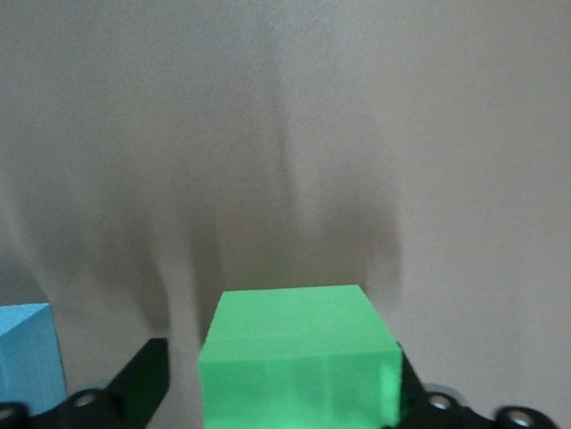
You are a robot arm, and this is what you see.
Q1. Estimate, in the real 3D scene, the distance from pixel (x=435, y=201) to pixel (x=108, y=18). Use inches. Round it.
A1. 6 in

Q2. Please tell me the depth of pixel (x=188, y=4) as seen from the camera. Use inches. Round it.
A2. 6 in

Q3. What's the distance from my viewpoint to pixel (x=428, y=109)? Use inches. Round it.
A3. 6 in

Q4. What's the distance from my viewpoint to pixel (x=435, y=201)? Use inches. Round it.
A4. 6 in

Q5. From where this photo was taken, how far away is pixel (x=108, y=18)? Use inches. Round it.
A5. 6 in

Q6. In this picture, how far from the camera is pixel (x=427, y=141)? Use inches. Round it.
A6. 6 in

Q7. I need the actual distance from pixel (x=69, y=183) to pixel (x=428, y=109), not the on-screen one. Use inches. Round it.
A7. 6 in

